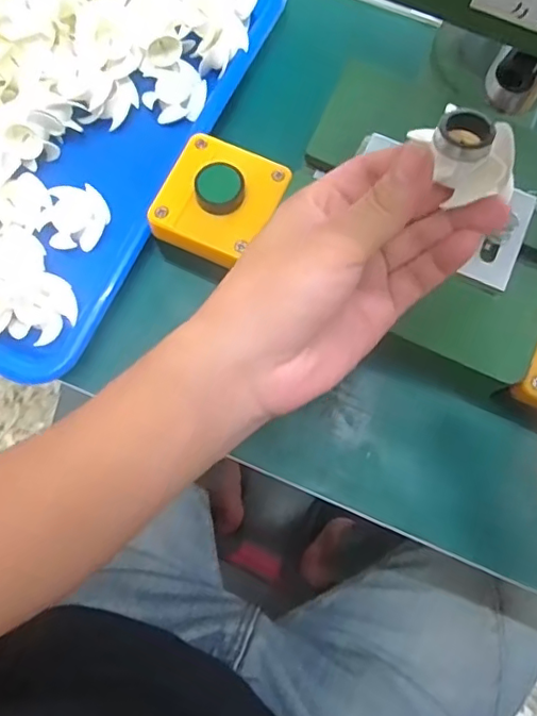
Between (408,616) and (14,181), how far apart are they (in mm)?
459

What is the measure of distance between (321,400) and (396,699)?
264mm

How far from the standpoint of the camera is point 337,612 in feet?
1.814

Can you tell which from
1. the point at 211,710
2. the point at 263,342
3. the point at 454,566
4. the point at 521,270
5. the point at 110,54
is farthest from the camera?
the point at 454,566

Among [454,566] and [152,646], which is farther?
[454,566]

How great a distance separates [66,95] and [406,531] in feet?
1.136

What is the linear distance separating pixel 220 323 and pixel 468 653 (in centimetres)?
38.7

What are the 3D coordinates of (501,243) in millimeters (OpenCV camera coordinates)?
(128, -64, 323)

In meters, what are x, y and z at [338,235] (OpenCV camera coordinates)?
(0.028, -0.050, 0.239)

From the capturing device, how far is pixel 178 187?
0.341 m

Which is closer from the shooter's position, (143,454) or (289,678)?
(143,454)

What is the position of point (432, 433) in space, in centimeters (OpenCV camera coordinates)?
(10.0, 4.5, 37.5)

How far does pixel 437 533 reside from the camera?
372 millimetres

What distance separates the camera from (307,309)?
24.4 centimetres

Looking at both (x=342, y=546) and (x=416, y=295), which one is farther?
(x=342, y=546)

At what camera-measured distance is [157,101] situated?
39.4 cm

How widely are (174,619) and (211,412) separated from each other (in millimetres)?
294

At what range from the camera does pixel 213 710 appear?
16.73 inches

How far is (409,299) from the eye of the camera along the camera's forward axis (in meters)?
0.285

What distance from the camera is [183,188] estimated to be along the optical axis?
1.123 feet

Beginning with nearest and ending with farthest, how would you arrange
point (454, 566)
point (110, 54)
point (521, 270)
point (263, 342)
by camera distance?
point (263, 342) < point (521, 270) < point (110, 54) < point (454, 566)

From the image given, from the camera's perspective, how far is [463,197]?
0.243m

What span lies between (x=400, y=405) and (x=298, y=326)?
154 mm
